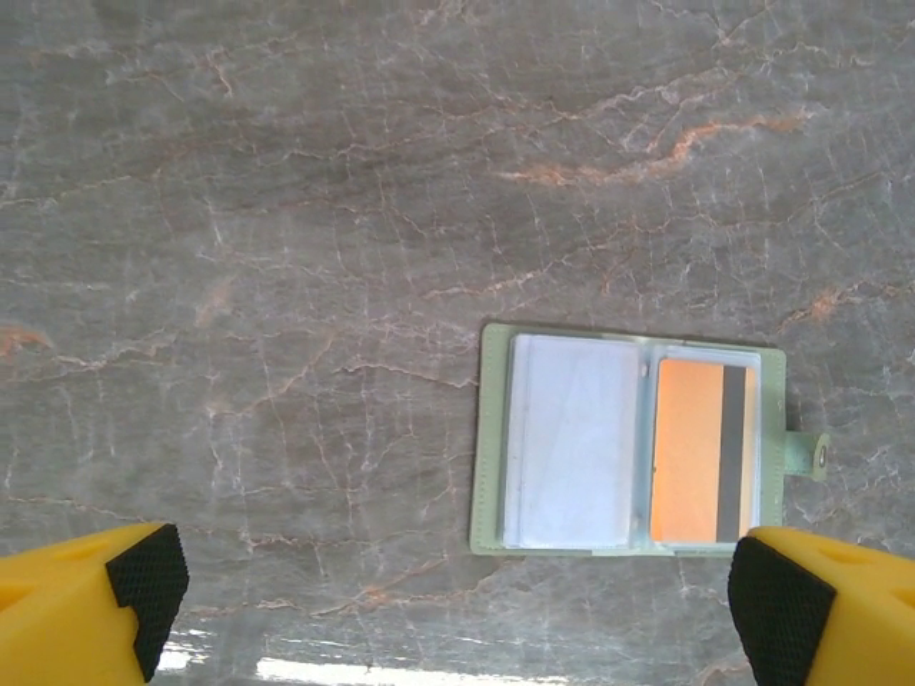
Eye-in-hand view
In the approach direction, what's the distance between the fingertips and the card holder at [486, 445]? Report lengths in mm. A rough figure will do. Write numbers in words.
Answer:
One hundred forty-three millimetres.
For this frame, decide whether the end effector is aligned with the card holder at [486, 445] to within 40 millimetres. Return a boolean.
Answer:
False
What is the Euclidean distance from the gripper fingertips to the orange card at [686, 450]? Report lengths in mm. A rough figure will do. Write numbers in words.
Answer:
Two hundred eight millimetres.
